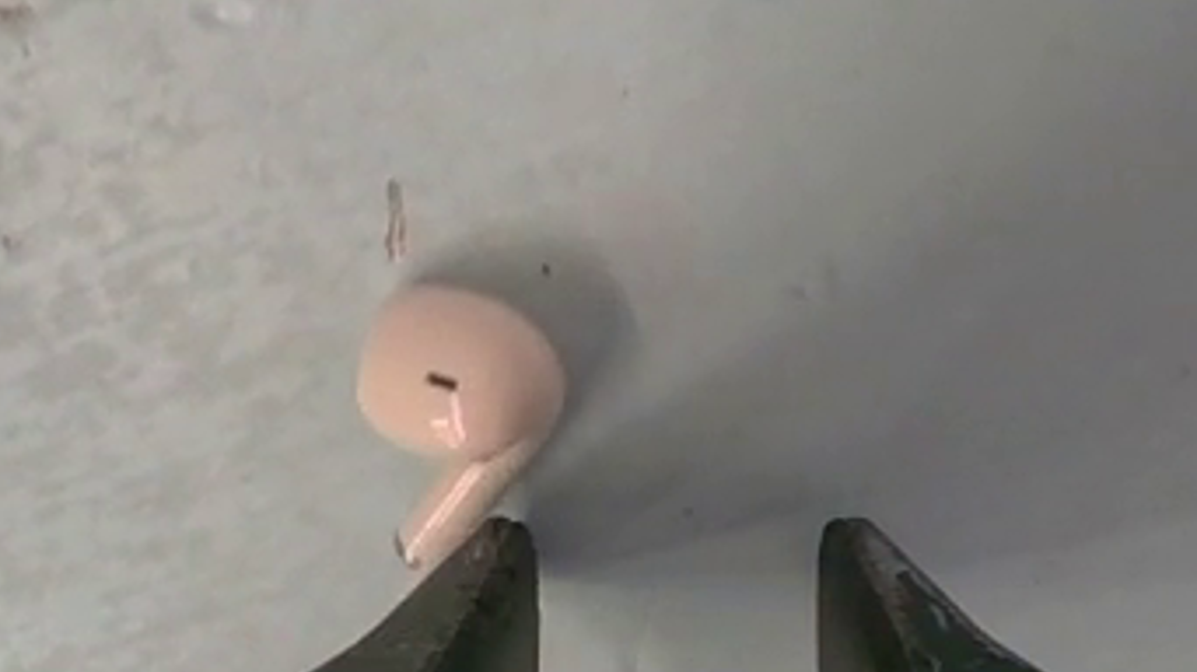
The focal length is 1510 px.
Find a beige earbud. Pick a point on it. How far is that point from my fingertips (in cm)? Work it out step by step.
Where the fingertips would meet: pixel (670, 544), depth ≈ 14.9 cm
Beige earbud: pixel (463, 369), depth ≈ 13.5 cm
Forward = object depth - fingertip depth = 13.5 - 14.9 = -1.4 cm
Right of the fingertips ≈ -1.8 cm
Down from the fingertips ≈ -1.7 cm
Distance = sqrt(forward^2 + right^2 + down^2) = sqrt((-1.4)^2 + (-1.8)^2 + (-1.7)^2) = 2.8 cm
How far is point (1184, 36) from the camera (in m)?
0.123
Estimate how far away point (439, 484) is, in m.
0.144
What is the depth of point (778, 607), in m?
0.155
